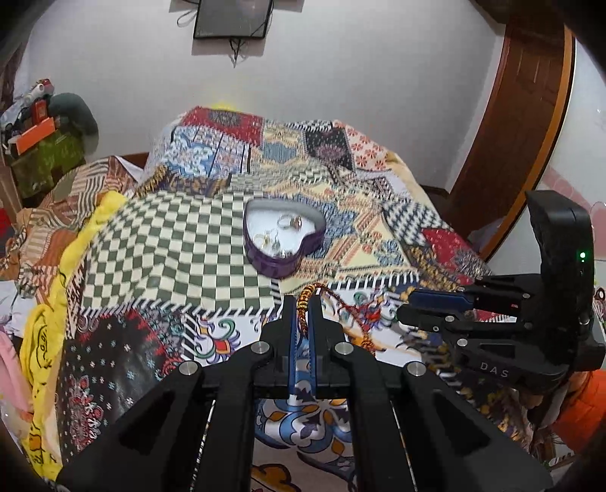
Of the spot at (419, 127) and the spot at (425, 77), which one is farther from the camera?
spot at (419, 127)
What's the z-distance of the spot at (312, 273) from the camera in cm? Leave out the unit.
24.7
what is distance of the spot at (317, 173) to the camera
(Unit: cm) Leave out the unit.
43.7
camera to the spot at (146, 128) distance pls
(Unit: cm) Leave out the unit.
107.8
In the actual world, the spot at (312, 273) is how far from the spot at (419, 127) in cm? Leave out the unit.
181.6
